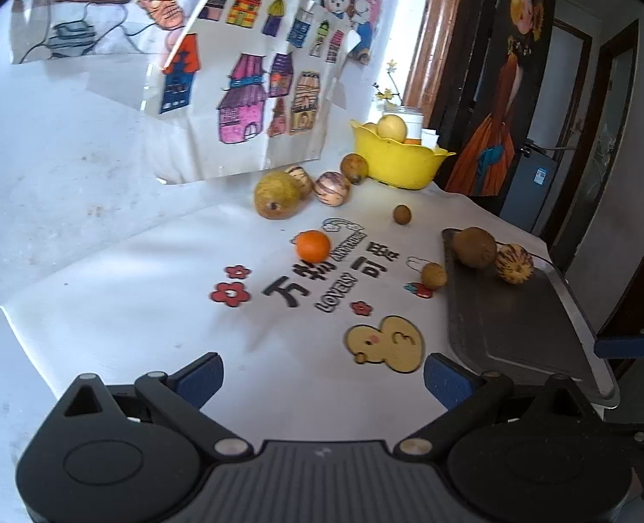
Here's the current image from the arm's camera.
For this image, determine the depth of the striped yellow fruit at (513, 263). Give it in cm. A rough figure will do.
33 centimetres.

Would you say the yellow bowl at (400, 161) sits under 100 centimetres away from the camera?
Yes.

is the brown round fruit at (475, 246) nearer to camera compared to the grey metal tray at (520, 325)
No.

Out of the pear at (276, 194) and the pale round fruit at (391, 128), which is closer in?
The pear.

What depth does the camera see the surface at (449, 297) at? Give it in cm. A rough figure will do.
28 centimetres.

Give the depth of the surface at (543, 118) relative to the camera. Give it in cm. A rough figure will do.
179 centimetres.

